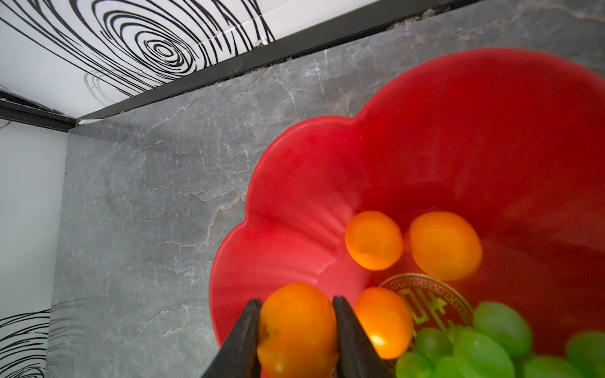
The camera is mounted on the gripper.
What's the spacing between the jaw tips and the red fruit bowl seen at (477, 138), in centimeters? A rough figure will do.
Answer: 11 cm
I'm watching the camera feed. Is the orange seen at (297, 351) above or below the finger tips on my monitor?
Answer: Below
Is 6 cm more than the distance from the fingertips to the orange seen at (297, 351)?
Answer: Yes
